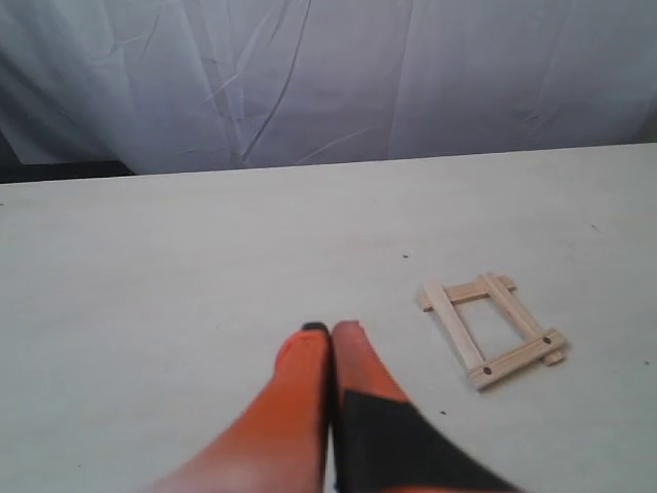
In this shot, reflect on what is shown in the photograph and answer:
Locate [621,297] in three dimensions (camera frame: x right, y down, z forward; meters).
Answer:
(0.322, 0.080, 0.557)

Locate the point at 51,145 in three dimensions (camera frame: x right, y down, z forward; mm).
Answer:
(-480, -137, 891)

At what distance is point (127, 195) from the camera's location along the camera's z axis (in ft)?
2.011

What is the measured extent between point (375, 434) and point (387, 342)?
41.9 centimetres

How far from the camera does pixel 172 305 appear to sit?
0.491 meters

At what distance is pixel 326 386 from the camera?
9.6 cm

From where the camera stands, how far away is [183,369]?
0.440m

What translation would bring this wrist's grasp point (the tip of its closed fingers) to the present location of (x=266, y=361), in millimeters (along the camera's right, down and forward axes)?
(-56, 91, 333)

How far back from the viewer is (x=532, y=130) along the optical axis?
941mm

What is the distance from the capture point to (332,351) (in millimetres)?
100

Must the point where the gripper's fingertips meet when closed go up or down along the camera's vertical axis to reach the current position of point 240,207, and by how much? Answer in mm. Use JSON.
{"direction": "up", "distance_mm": 51}

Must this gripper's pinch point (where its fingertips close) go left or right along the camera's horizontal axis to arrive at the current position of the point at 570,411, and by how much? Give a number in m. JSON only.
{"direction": "right", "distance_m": 0.209}

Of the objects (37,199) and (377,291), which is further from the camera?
(37,199)

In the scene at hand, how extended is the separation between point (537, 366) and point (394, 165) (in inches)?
13.45

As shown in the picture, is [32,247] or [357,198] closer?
[32,247]

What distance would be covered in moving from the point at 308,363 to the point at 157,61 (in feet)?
2.301

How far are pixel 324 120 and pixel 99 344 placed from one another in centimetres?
50.6

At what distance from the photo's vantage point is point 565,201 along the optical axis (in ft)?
2.272

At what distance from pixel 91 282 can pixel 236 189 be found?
20.9 centimetres

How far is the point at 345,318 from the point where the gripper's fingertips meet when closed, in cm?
38.3

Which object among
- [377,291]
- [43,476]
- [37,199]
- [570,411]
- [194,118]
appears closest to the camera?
[43,476]

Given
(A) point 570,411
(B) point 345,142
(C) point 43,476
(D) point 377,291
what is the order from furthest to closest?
1. (B) point 345,142
2. (D) point 377,291
3. (A) point 570,411
4. (C) point 43,476

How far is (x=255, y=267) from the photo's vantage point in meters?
0.540

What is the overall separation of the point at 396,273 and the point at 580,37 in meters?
0.561

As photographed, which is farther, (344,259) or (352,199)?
(352,199)

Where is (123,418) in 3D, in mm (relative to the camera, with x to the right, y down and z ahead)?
(-159, 153, 401)

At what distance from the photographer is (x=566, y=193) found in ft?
2.325
